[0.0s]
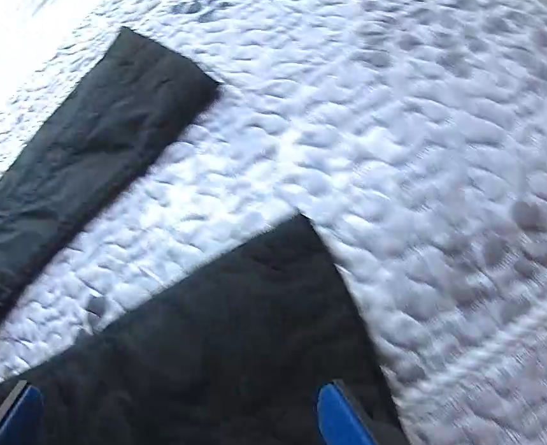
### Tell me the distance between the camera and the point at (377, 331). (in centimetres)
Approximately 21.7 centimetres

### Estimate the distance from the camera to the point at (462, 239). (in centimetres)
Approximately 21.8 centimetres

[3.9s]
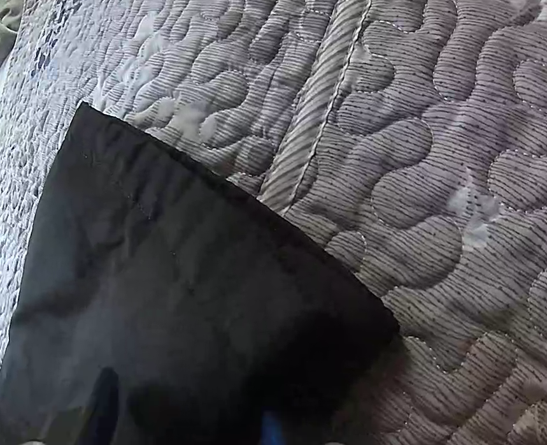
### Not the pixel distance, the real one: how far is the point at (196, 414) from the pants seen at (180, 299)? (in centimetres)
Approximately 3.9 centimetres

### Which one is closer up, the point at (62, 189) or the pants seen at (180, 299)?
The pants seen at (180, 299)

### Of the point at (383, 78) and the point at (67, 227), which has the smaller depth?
The point at (383, 78)

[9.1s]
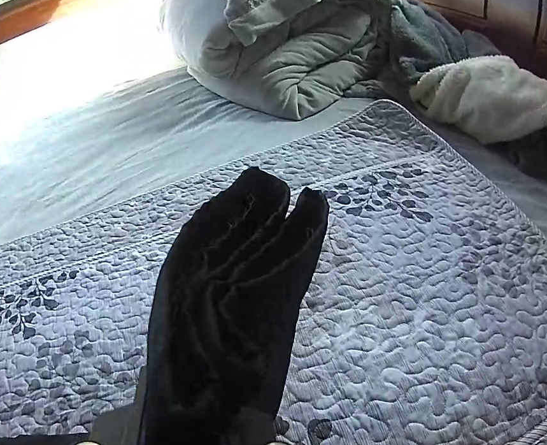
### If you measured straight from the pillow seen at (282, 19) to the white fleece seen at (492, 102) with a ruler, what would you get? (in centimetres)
Approximately 49.4 centimetres

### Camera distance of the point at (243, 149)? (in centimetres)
Approximately 80.8 centimetres

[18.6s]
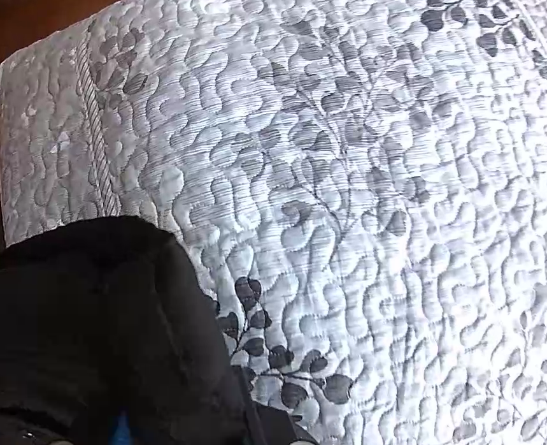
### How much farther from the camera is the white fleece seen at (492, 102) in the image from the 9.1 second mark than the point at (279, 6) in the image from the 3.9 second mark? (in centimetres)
48.1 centimetres

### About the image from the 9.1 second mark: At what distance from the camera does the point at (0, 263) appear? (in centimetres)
Approximately 60.7 centimetres

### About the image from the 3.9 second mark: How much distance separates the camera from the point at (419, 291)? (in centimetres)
Approximately 12.2 centimetres

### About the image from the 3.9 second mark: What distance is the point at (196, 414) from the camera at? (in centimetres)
Approximately 11.3 centimetres

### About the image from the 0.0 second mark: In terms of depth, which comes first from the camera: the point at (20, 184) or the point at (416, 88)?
The point at (416, 88)

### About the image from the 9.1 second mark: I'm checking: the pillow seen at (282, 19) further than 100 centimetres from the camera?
No

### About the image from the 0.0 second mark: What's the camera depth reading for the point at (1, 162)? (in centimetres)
Approximately 46.0 centimetres

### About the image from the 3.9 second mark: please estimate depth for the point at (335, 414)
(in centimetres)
Approximately 12.6 centimetres

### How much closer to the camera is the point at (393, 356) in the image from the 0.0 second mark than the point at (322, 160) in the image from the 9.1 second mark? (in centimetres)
50.4 centimetres

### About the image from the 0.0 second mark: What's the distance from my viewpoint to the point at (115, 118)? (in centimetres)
Approximately 34.8 centimetres

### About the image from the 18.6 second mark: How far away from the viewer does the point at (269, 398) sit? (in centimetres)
Approximately 29.1 centimetres

